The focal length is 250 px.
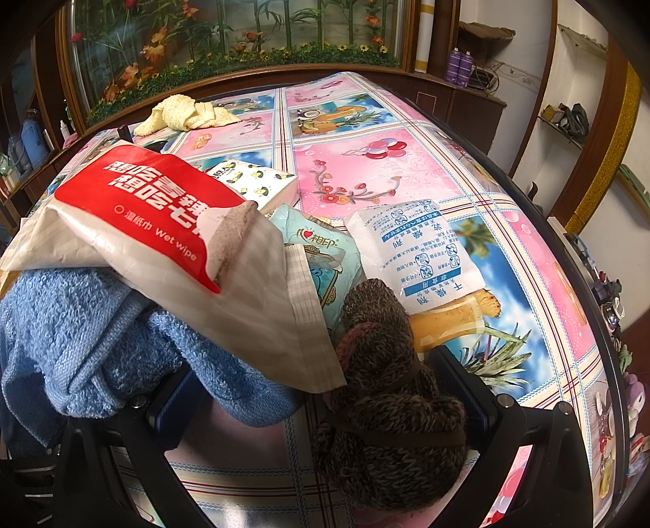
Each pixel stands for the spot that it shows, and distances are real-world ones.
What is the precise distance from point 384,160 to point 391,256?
130mm

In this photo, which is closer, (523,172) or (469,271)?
(469,271)

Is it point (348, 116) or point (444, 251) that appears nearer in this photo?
point (444, 251)

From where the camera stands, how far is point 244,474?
8.0 centimetres

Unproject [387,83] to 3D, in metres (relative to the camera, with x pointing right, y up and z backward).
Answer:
(0.331, 0.965, -0.959)

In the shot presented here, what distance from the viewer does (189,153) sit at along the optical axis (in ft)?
0.82

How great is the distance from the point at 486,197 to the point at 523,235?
0.04m

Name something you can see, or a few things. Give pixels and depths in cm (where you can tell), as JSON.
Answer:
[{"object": "table", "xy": [365, 162], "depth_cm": 21.2}, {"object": "wet-wipe pack", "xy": [162, 227]}]

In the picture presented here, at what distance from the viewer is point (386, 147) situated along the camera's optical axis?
0.22 m

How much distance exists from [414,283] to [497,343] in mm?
62

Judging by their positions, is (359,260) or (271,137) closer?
(359,260)

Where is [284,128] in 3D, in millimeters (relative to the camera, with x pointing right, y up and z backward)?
(-48, 187, -277)

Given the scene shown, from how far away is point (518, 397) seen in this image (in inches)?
3.56

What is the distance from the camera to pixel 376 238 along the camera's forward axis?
133 mm

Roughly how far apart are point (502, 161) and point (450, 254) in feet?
5.10

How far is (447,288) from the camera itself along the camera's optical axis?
114 millimetres

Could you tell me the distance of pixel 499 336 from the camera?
4.39 inches

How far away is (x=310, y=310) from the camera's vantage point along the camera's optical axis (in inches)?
3.46
